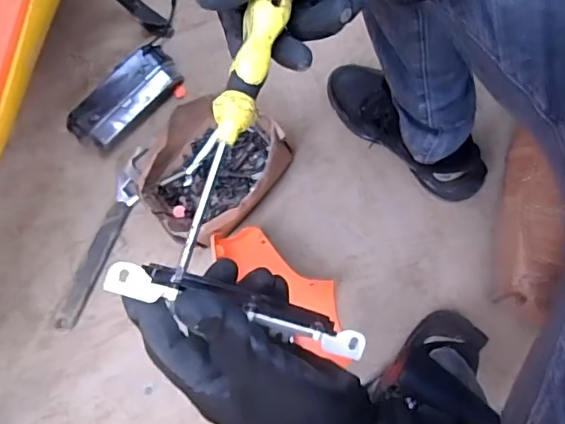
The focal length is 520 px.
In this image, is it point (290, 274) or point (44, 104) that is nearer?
point (290, 274)

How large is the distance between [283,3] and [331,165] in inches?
18.67

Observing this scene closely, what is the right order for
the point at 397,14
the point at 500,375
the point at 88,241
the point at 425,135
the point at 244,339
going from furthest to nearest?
the point at 88,241 > the point at 500,375 > the point at 425,135 > the point at 397,14 > the point at 244,339

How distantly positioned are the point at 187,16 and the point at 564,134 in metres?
0.623

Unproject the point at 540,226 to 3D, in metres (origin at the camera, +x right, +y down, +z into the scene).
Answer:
(0.285, 0.015, 0.565)

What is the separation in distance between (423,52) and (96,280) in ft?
1.866

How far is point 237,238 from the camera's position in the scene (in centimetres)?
75.0

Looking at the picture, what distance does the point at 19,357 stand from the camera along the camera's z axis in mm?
805

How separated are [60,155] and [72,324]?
26.8cm

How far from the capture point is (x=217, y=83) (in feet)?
2.782

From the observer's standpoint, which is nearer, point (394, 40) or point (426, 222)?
point (394, 40)

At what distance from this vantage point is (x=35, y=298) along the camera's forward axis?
2.688 ft

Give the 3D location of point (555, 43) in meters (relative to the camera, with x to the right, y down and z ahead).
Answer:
(0.224, -0.138, 0.410)

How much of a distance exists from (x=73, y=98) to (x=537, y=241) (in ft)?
2.390

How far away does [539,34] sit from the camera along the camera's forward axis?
16.15 inches

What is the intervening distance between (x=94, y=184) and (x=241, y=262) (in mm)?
277

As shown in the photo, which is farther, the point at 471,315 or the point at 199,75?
the point at 199,75

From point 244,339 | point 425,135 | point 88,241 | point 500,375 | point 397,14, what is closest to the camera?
point 244,339

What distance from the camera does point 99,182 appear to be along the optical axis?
829mm

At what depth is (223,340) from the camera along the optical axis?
27.8cm

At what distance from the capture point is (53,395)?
0.798 m

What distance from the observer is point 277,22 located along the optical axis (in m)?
0.329

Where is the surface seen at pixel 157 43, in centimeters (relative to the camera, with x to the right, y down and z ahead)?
(-20.2, -27.4, 84.0)
